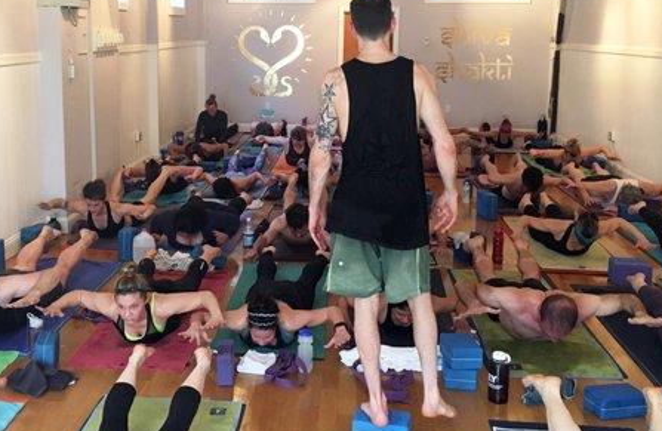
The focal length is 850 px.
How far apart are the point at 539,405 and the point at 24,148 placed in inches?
203

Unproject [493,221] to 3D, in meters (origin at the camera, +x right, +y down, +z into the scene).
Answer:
(1.76, 0.06, 9.24)

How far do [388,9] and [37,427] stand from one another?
2.73 m

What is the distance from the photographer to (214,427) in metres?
4.34

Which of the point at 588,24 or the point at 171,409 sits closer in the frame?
the point at 171,409

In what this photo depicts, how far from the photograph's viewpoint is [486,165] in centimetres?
1067

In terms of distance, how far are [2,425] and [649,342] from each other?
4.09m

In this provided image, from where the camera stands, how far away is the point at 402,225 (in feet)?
13.0

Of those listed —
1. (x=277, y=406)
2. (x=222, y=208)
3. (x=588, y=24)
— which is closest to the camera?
(x=277, y=406)

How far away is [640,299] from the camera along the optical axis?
5942 millimetres

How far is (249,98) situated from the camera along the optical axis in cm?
1638

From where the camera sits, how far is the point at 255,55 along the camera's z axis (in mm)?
16202

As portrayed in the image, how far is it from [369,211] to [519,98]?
12.8 m

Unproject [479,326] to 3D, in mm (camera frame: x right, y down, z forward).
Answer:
(1036, 779, 5982)

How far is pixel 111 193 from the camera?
8.76m

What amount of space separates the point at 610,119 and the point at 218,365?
29.9ft

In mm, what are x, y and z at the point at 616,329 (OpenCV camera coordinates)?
(2004, 801, 6033)

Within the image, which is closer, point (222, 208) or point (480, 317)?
point (480, 317)

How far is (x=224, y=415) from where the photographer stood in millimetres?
4489

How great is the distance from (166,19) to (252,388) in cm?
926

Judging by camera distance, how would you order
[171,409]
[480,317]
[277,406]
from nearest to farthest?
[171,409]
[277,406]
[480,317]

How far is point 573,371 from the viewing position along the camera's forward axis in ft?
17.4
